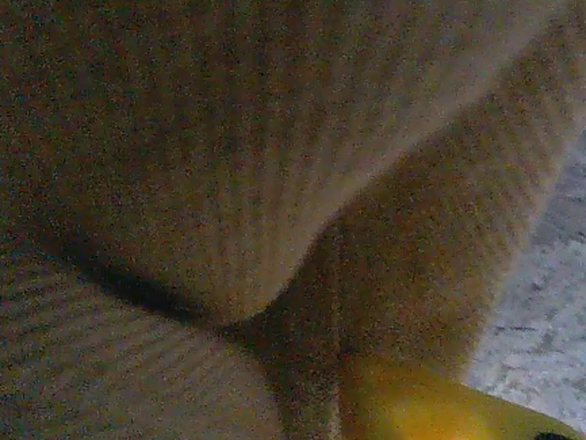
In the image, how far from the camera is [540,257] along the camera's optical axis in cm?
10.4

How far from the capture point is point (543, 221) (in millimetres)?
102

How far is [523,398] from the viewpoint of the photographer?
110mm

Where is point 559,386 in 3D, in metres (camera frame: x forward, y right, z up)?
(0.106, 0.052, -0.033)

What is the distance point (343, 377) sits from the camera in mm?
85

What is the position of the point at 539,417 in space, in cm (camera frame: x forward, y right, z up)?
(7.0, 3.2, -2.5)

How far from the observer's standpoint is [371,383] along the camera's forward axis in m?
0.081

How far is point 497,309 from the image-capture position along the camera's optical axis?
109mm

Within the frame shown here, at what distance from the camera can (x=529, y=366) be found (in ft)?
0.354

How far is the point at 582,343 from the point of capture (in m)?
0.103

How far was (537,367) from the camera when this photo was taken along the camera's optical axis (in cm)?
10.7

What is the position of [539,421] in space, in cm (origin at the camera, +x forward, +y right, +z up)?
(6.9, 3.1, -2.5)
